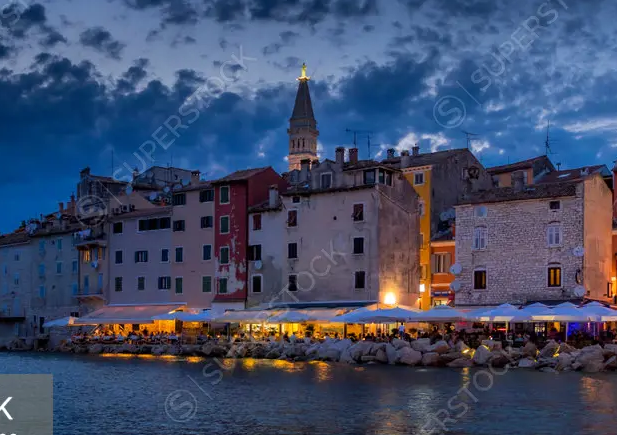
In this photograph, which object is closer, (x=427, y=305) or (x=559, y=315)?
(x=559, y=315)

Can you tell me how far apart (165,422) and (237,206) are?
40602 millimetres

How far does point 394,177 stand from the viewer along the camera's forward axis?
200 feet

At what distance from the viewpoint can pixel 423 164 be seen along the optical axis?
65799 millimetres

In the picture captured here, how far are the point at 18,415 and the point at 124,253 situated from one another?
1800 inches

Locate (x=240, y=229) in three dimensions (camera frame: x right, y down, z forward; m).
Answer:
(-4.50, 0.79, 65.18)

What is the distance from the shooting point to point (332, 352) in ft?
172

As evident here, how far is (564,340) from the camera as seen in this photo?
165 feet

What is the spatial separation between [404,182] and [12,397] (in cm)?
3442

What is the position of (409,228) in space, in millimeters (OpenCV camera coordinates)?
(6263, 676, 61967)

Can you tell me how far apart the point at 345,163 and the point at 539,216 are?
1303cm

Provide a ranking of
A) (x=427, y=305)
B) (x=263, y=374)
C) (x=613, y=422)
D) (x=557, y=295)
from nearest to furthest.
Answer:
(x=613, y=422) < (x=263, y=374) < (x=557, y=295) < (x=427, y=305)

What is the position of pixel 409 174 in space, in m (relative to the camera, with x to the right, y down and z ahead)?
(6.66, -2.85, 65.77)

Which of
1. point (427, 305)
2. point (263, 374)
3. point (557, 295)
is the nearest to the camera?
point (263, 374)

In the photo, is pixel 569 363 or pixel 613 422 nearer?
pixel 613 422

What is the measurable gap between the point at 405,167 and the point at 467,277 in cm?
1128

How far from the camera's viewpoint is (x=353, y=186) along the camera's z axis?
197 ft

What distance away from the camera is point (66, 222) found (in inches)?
3105

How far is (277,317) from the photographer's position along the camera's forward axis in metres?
56.6

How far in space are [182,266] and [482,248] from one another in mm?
21607

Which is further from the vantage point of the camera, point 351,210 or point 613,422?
point 351,210

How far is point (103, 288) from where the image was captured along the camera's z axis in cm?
7396

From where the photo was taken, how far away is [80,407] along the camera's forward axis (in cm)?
2920
